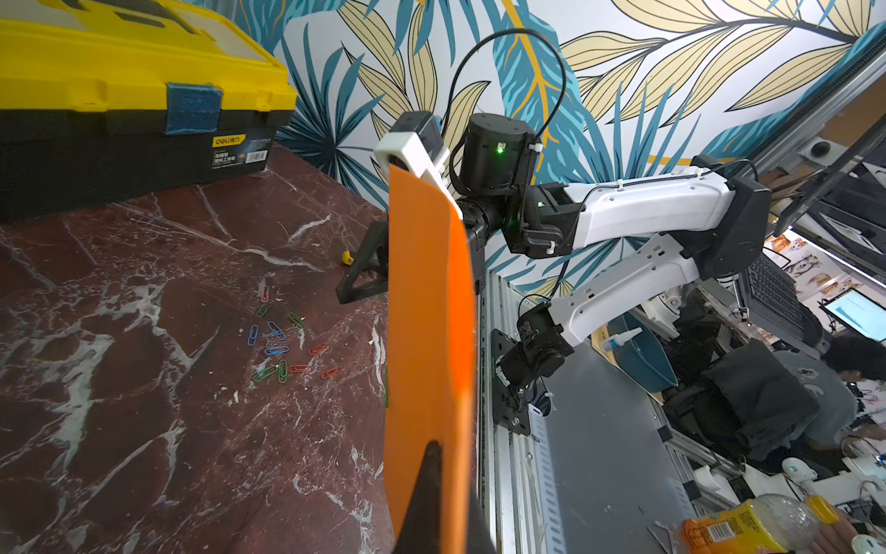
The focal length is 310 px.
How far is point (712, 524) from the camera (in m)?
0.521
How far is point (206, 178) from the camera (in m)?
0.484
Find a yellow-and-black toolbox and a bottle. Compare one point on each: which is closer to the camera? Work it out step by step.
Yellow-and-black toolbox: at (146, 100), depth ~ 33.0 cm
Bottle: at (616, 341), depth ~ 86.6 cm
Comparison: 33.0 < 86.6
Closer to the camera: yellow-and-black toolbox
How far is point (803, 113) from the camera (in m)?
0.579
